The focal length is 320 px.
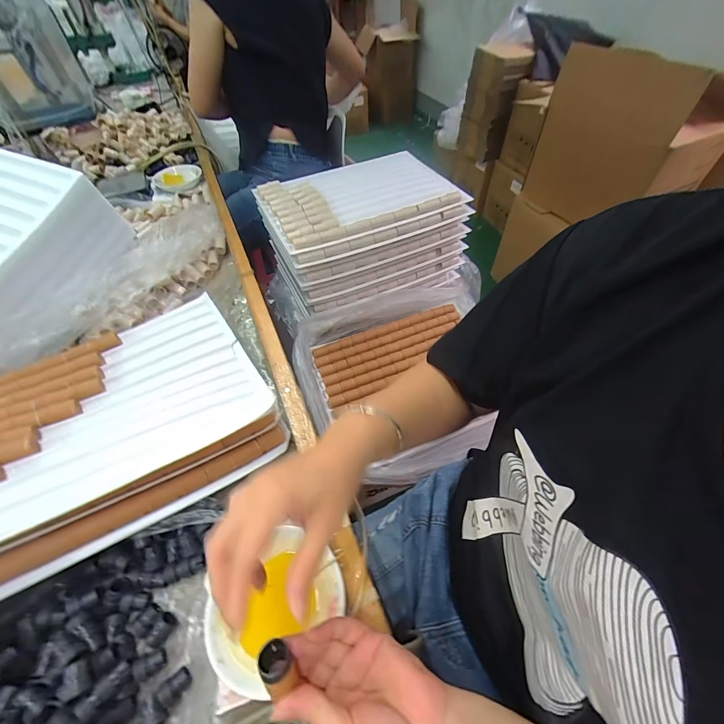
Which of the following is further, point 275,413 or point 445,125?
point 445,125

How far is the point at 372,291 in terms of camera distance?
2.676 feet

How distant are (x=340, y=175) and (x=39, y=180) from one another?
23.88 inches

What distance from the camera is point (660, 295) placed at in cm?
16.5

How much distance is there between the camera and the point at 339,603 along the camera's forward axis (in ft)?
1.028

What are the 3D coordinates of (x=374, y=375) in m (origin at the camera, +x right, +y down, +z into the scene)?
(0.030, 0.032, 0.754)

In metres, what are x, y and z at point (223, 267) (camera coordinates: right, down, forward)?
(-0.308, -0.210, 0.710)

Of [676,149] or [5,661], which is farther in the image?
[676,149]

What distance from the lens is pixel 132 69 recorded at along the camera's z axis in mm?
1718

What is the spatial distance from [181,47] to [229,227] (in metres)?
0.890

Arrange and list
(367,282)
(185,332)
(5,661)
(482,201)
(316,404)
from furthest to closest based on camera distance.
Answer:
(482,201) → (367,282) → (316,404) → (185,332) → (5,661)

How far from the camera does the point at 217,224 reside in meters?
0.736

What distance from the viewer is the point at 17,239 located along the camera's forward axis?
0.463 m

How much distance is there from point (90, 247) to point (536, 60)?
75.46 inches

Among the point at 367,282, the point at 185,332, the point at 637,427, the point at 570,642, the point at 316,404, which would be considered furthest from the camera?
the point at 367,282

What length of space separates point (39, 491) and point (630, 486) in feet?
1.554

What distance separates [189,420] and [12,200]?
0.466 metres

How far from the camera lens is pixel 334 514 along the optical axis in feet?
0.742

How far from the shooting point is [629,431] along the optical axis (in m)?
0.174

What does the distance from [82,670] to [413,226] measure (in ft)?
2.662

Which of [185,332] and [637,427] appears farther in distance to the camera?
[185,332]

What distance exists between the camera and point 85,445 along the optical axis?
1.158ft

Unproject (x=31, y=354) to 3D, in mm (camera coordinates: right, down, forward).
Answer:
(-492, -12, 474)
